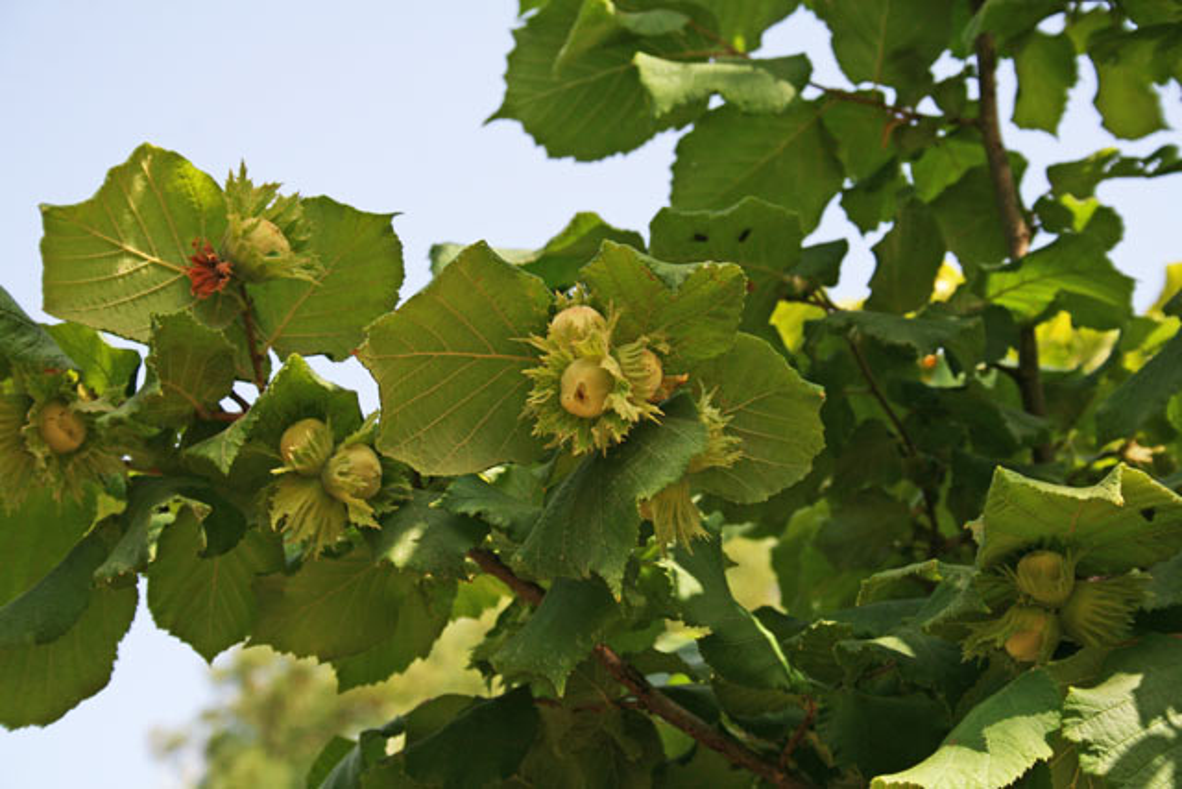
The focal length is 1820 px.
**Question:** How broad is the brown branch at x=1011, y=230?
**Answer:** 13 millimeters

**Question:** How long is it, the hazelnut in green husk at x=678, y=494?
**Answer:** 45 millimeters

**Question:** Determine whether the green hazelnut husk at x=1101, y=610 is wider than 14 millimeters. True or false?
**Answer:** True

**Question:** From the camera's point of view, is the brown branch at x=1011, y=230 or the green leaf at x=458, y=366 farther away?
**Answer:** The brown branch

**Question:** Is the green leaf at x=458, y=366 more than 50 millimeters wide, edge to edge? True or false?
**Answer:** True

